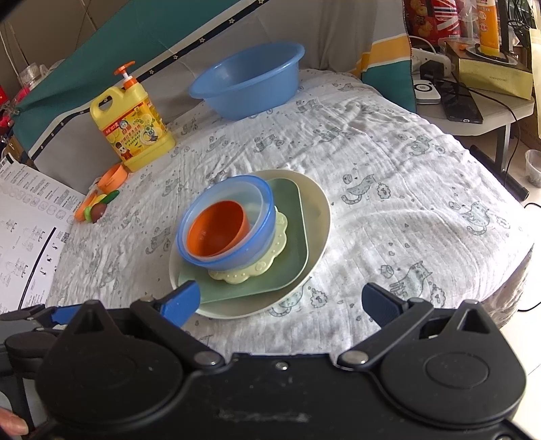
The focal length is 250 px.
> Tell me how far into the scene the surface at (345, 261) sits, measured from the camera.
The surface at (345, 261) sits about 21.8 cm away.
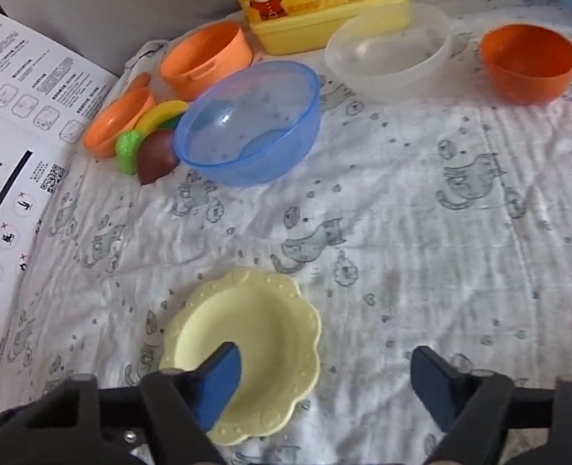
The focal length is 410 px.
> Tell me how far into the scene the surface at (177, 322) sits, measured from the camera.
The surface at (177, 322) sits about 23.6 cm away.
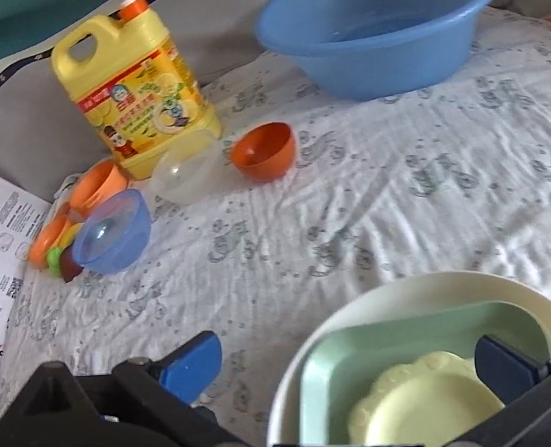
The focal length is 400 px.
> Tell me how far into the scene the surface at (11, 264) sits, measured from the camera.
The surface at (11, 264) sits about 62.0 cm away.
